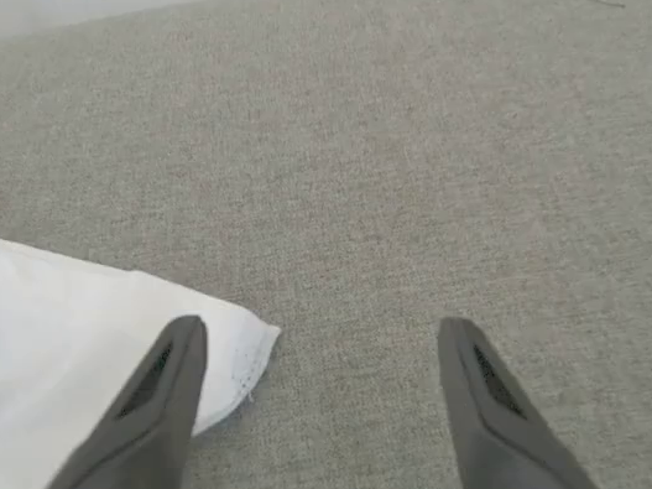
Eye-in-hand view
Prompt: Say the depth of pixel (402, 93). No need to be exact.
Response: Approximately 0.25 m.

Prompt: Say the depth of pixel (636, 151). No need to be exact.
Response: Approximately 0.21 m.

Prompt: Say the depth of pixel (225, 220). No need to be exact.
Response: Approximately 0.21 m.

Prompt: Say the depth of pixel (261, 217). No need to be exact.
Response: Approximately 0.21 m.

